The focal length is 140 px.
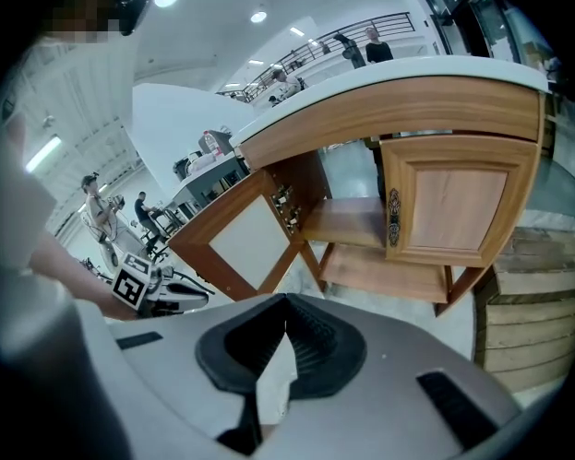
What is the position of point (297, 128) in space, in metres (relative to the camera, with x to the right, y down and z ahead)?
(0.017, -0.177, 0.210)

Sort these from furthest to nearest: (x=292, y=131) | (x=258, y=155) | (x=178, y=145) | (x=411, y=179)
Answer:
(x=178, y=145)
(x=258, y=155)
(x=292, y=131)
(x=411, y=179)

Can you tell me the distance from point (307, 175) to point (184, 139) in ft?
11.178

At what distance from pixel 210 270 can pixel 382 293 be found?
594 millimetres

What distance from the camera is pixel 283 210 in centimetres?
38.9

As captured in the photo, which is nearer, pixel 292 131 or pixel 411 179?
pixel 411 179

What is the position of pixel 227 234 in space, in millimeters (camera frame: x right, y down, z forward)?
(-120, 9, 267)

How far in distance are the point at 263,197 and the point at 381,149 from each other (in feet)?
0.853

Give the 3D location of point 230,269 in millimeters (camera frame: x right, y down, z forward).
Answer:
(-120, 83, 275)

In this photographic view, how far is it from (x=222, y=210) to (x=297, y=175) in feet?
0.993

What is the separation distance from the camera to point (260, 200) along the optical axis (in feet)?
1.068

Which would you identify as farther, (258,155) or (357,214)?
(357,214)

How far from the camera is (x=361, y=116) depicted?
0.151 metres

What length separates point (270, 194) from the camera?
13.69 inches

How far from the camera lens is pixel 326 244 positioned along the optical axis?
739mm

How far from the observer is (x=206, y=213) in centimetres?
23.0

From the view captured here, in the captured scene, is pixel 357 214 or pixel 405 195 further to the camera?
pixel 357 214

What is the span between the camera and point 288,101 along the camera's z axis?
0.602 feet

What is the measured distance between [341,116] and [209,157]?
857mm

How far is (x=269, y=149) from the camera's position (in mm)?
270

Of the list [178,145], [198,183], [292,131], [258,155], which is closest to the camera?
[292,131]

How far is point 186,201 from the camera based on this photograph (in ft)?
2.730

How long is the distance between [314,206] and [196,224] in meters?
0.449
